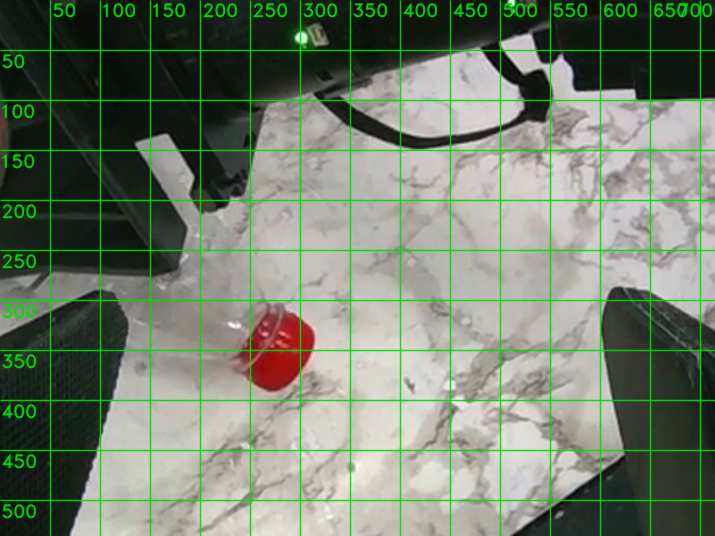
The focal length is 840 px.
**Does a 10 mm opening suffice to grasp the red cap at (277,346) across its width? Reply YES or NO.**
NO.

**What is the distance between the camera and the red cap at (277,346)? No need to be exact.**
334 mm.

